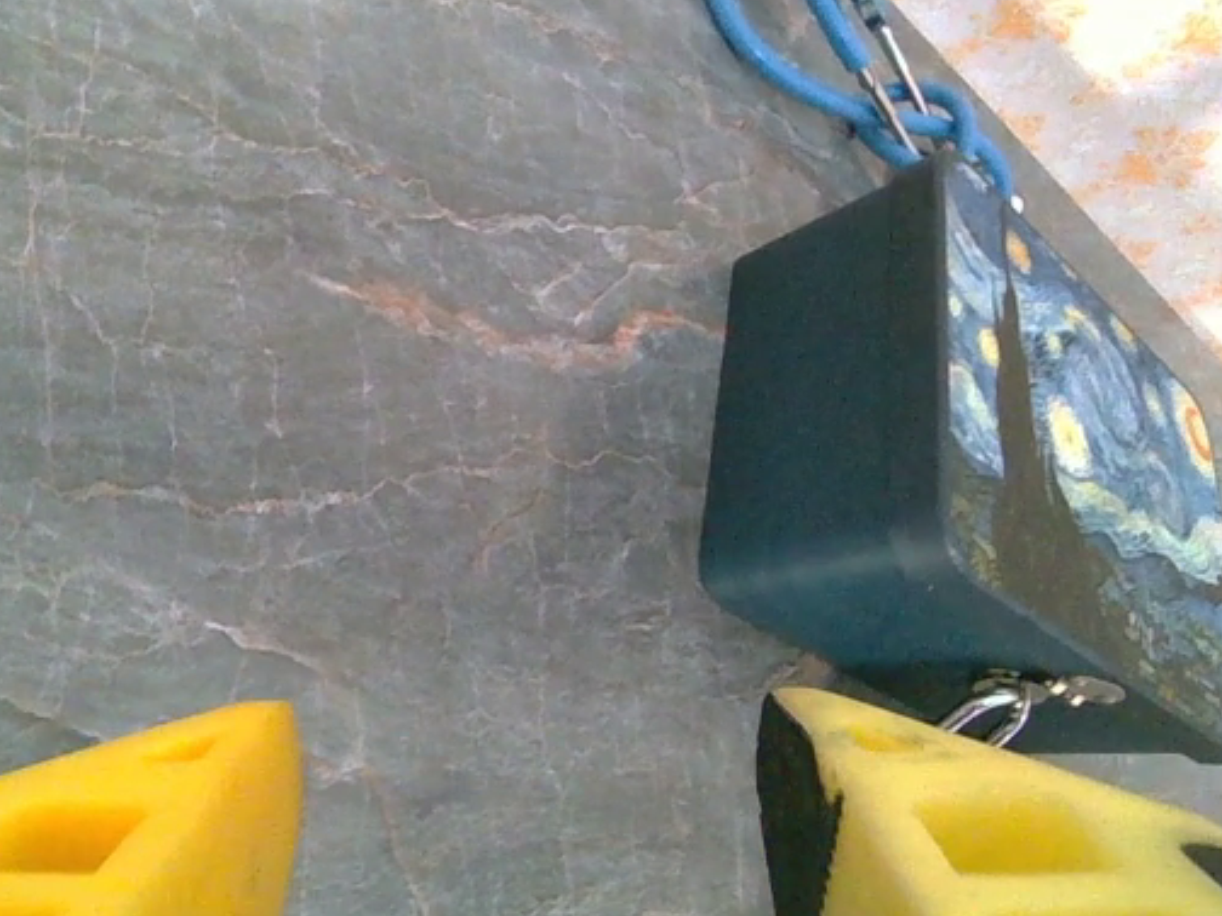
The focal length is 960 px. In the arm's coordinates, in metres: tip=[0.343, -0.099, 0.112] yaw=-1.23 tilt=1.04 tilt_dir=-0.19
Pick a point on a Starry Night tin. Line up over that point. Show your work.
Starry Night tin: at (966, 485)
Where the gripper would land: (159, 761)
Error right in the image ≈ 0.148 m
Error up in the image ≈ 0.058 m
Image right, in the arm's axes = (cos(yaw), sin(yaw)) = (cos(-1.23), sin(-1.23)) = (0.334, -0.942)
Image up, in the arm's axes = (-sin(yaw), cos(yaw)) = (0.942, 0.334)
Move = error right · image right + error up · image up = 0.148 · (0.334, -0.942) + 0.058 · (0.942, 0.334) = (0.104, -0.120) m
New position = tip + move = (0.343, -0.099) + (0.104, -0.120) = (0.447, -0.219) m
Length of the move = √(0.104² + (-0.120)²) = 0.159 m
Already lined up (within 0.02 m)? 0.159 ≥ 0.02, so no
